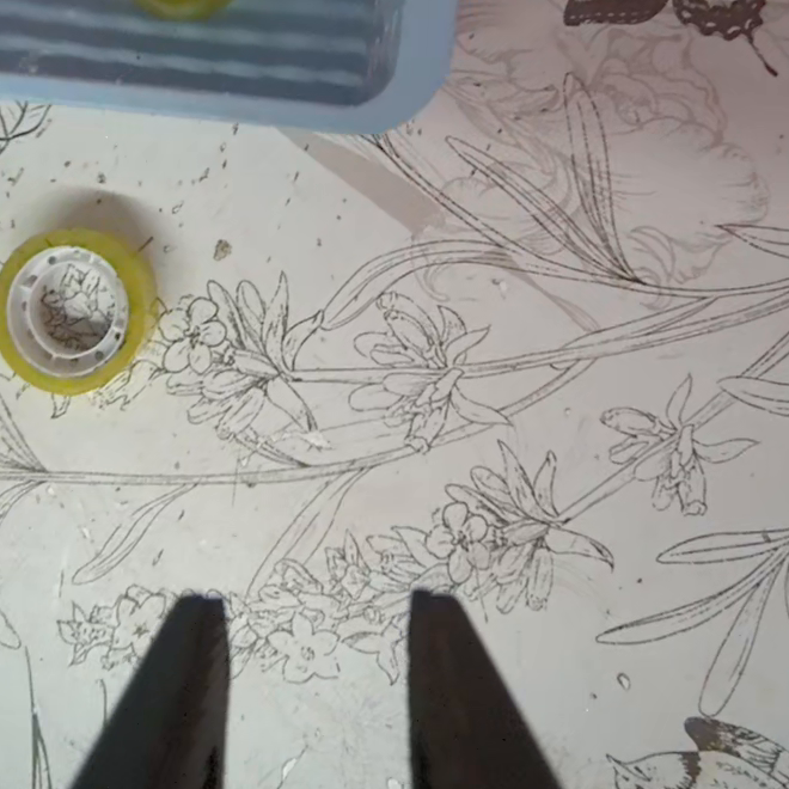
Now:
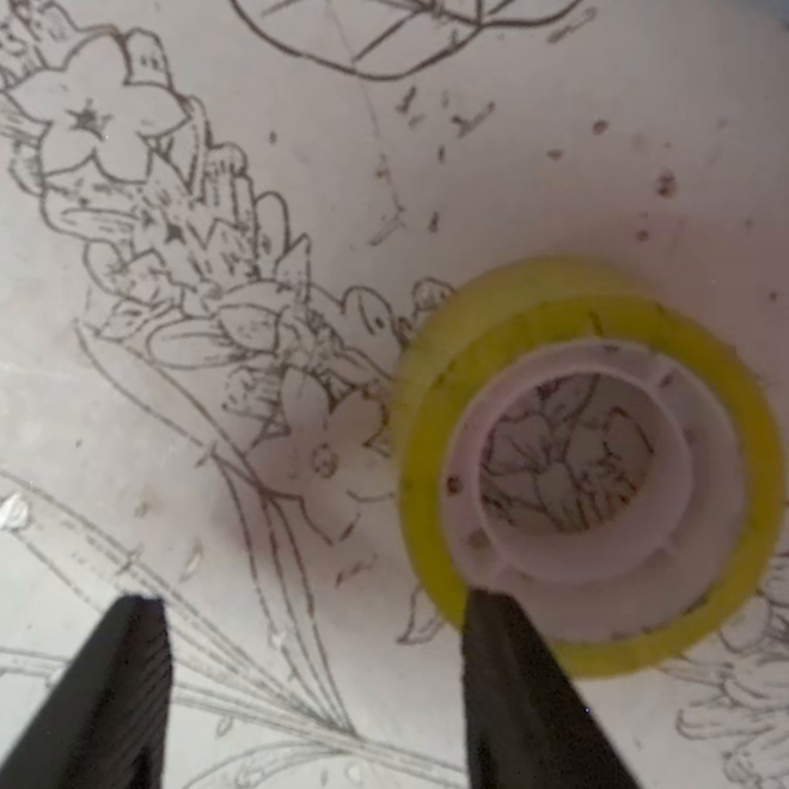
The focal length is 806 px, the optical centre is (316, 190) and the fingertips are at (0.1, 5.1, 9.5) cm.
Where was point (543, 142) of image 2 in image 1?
[47, 177]
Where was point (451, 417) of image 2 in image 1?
[5, 304]
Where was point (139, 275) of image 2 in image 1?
out of view
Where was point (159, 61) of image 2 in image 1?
out of view
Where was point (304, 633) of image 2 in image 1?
[9, 427]
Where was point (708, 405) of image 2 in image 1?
[101, 263]
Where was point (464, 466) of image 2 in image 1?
[26, 324]
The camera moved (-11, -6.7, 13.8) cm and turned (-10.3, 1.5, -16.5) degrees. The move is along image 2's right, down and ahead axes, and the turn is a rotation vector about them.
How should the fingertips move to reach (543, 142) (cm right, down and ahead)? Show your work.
Same point in image 1: (47, 177)
Lens distortion: small
Corrected for the turn = (47, 177) rotated by (10.3, -1.5, 16.5) degrees = (52, -51)
Shift in x = 52 − 543 = -491 px
Pixels from centre = 52 − 316 = -264 px
Depth = (focal length × move right − pixels from centre × move ahead) / shift = (806 × (-11) − (-264) × 13.8) / (-491) = (-8866 − (-3643.2)) / (-491) = -5222.8 / (-491) = 10.6 cm
Right of the camera = (x − centre x) × depth / focal length = (543 − 316) × 10.6 / 806 = 3.0 cm
Down from the camera = (y − centre y) × depth / focal length = (142 − 190) × 10.6 / 806 = -0.6 cm
From the fingertips = (right, down, depth) − fingertips = (3.0, -0.6, 10.6) − (0.1, 5.1, 9.5) = (2.9, -5.7, 1.1) cm
Is that point where the fingertips would close? no
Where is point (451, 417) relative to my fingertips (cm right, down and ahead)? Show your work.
Same point in image 1: (5, 304)
Lens distortion: small
Corrected for the turn = (5, 304) rotated by (10.3, -1.5, 16.5) degrees = (-19, 64)
Shift in x = -19 − 451 = -470 px
Pixels from centre = -19 − 316 = -335 px
Depth = (focal length × move right − pixels from centre × move ahead) / shift = (806 × (-11) − (-335) × 13.8) / (-470) = (-8866 − (-4623)) / (-470) = -4243 / (-470) = 9.0 cm
Right of the camera = (x − centre x) × depth / focal length = (451 − 316) × 9.0 / 806 = 1.5 cm
Down from the camera = (y − centre y) × depth / focal length = (417 − 190) × 9.0 / 806 = 2.5 cm
From the fingertips = (right, down, depth) − fingertips = (1.5, 2.5, 9.0) − (0.1, 5.1, 9.5) = (1.4, -2.6, -0.5) cm
Is that point where the fingertips would close? no
